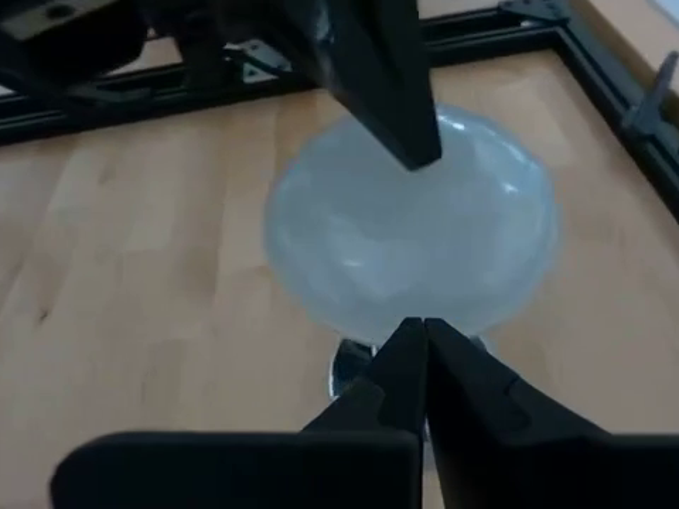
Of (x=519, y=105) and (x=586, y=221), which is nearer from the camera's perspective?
(x=586, y=221)

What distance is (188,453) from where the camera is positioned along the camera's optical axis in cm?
3.7

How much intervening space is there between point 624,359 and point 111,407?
1.047ft

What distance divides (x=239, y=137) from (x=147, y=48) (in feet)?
0.764

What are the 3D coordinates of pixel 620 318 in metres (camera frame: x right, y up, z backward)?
(0.176, -0.040, -0.274)

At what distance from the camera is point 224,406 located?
29.1cm

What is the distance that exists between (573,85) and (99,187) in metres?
0.466

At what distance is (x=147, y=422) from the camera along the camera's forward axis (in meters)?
0.294

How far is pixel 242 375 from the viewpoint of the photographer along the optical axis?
0.302 m

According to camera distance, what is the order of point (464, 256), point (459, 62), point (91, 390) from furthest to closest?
point (459, 62)
point (91, 390)
point (464, 256)

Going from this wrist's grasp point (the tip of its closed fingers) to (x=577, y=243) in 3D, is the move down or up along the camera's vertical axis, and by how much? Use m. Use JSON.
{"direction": "up", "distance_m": 0.027}

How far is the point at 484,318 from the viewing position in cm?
13.4

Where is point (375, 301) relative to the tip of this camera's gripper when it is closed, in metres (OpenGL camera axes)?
(-0.008, 0.005, -0.032)

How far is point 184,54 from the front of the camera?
48.3 centimetres

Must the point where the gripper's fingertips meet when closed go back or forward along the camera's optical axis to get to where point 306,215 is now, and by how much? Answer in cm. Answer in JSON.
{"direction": "forward", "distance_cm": 4.5}

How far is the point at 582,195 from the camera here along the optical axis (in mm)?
343

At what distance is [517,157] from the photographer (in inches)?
5.57

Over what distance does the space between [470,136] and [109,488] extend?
0.443 feet

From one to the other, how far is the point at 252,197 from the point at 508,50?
31.1 cm

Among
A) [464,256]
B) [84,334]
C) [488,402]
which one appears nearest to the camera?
[488,402]

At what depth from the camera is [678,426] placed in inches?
9.06

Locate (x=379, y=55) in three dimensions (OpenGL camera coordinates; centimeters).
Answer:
(1.2, 5.6, -13.0)

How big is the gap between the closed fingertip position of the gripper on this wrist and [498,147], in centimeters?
7.1

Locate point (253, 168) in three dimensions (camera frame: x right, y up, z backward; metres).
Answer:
(-0.078, 0.079, -0.434)

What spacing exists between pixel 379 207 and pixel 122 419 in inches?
9.62

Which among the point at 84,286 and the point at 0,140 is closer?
the point at 84,286

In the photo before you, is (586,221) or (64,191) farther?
(64,191)
